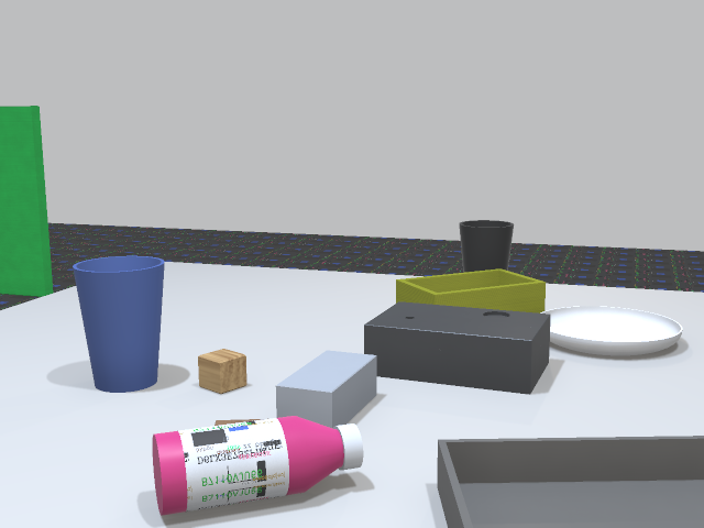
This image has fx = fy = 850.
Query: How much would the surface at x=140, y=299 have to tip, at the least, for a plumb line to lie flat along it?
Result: 6°
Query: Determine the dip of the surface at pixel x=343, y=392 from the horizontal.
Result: 89°
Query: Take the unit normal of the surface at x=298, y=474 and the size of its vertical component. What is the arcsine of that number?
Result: 7°
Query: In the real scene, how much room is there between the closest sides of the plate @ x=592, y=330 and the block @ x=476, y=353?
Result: 3.5 centimeters
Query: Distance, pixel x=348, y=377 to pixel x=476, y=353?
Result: 14.2 centimeters
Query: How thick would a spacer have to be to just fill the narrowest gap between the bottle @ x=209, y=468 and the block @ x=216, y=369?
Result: 18.2 centimeters
